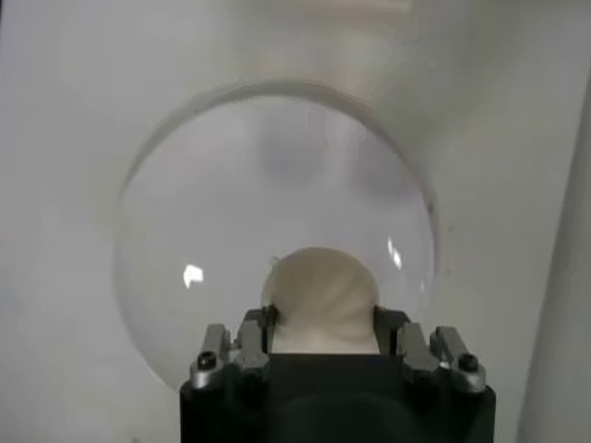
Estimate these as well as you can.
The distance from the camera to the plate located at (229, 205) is 399 mm.
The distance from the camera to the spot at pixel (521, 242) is 429 mm.
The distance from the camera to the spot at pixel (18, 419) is 399 mm.
